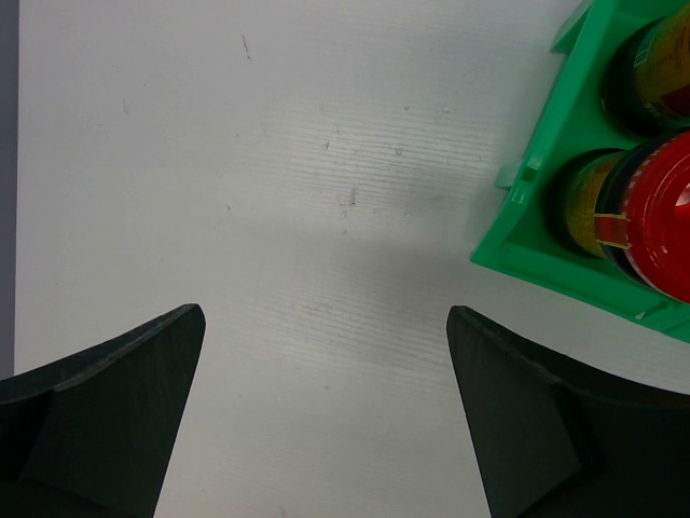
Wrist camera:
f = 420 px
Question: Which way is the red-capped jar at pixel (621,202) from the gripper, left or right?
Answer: right

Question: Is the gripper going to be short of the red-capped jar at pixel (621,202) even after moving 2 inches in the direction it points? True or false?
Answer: false

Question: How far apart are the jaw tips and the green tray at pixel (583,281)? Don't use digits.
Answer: seven inches

